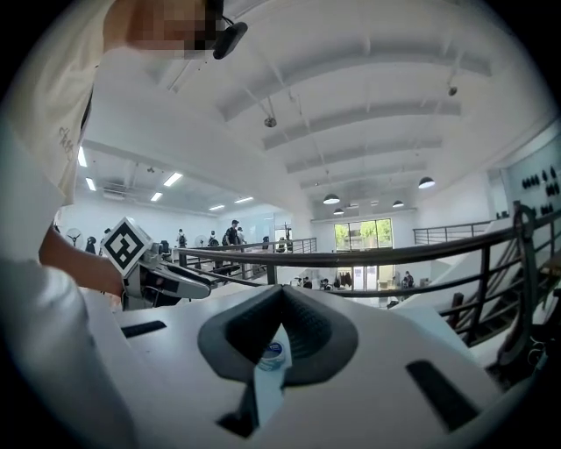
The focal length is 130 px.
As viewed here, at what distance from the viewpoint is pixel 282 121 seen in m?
2.699

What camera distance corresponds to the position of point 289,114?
8.195 feet

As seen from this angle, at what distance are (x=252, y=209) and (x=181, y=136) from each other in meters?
4.097

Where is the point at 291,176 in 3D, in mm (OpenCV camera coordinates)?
(418, -1883, 5217)

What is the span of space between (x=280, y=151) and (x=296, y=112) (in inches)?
58.38

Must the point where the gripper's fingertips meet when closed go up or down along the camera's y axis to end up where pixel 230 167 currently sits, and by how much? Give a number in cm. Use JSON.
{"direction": "up", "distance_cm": 123.8}

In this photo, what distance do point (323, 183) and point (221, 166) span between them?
4360 millimetres

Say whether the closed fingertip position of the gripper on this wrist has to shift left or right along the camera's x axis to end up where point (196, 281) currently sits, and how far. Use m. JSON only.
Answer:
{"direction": "left", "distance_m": 0.130}

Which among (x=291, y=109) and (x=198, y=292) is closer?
(x=198, y=292)

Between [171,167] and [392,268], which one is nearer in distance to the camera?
[171,167]

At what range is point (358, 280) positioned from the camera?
6871mm

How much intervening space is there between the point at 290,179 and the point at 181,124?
4.118 metres

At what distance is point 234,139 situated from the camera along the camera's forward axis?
2.644 m

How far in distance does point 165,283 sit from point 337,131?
13.599 feet

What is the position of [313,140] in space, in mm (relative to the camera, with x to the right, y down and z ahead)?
(917, -2342, 3368)

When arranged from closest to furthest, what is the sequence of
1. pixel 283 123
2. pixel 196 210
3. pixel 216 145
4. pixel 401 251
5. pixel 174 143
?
pixel 401 251, pixel 174 143, pixel 216 145, pixel 283 123, pixel 196 210

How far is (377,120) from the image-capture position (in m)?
2.362

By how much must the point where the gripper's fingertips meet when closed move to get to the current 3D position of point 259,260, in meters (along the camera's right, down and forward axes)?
(-0.141, 0.212, 0.785)

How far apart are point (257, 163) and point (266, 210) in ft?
7.749

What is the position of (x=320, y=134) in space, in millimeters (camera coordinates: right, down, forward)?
(1065, -2401, 3135)

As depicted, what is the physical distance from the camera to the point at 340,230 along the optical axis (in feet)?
20.791

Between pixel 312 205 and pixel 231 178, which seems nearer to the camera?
pixel 231 178

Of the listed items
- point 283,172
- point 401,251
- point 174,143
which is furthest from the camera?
point 283,172

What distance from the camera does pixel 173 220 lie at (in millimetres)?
5325

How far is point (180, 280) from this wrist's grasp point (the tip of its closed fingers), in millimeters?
156

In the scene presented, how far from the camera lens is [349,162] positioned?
164.75 inches

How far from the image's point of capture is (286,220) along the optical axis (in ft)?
17.936
